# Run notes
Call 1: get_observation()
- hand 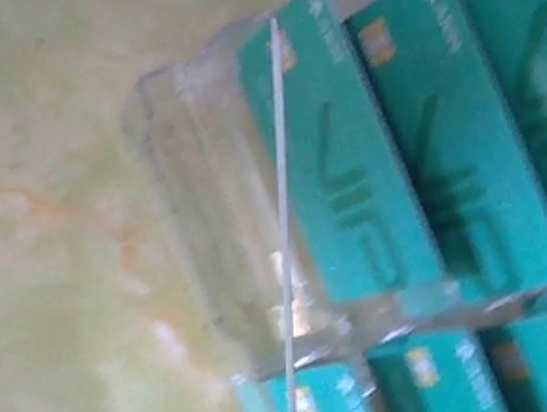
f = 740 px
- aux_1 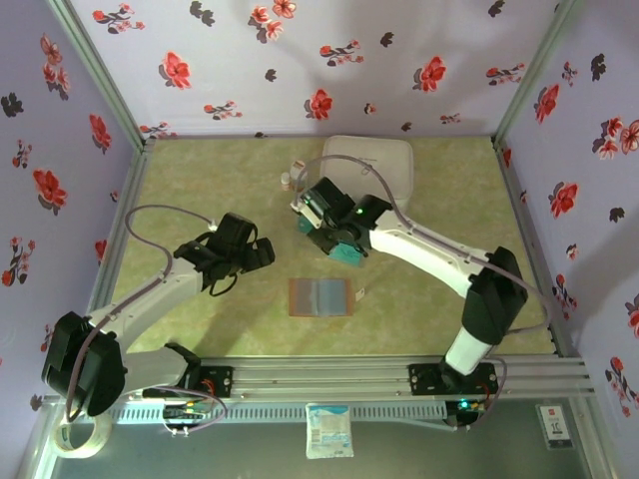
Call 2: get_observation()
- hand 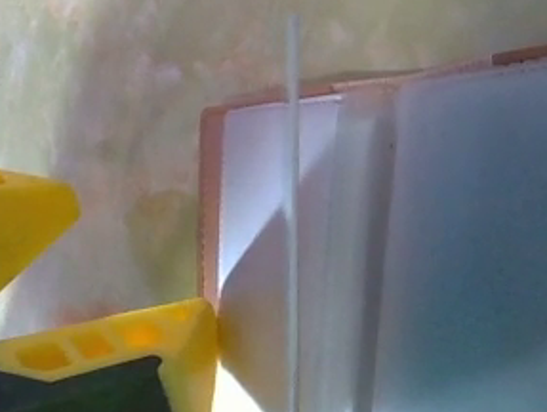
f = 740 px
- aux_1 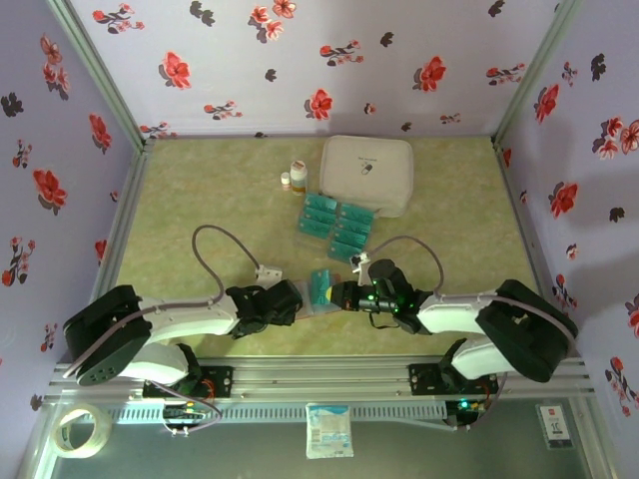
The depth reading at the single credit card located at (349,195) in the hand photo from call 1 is 21.5 centimeters.
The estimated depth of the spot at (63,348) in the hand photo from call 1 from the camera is 24.4 centimeters.
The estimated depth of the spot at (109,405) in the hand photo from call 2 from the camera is 15.6 centimeters.
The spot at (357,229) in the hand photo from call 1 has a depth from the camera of 21.9 centimeters.
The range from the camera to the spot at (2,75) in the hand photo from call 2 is 40.8 centimeters.
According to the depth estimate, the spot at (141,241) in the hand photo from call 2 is 25.2 centimeters from the camera.
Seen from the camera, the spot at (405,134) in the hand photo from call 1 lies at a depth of 20.2 centimeters.
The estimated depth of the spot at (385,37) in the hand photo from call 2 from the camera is 16.5 centimeters.
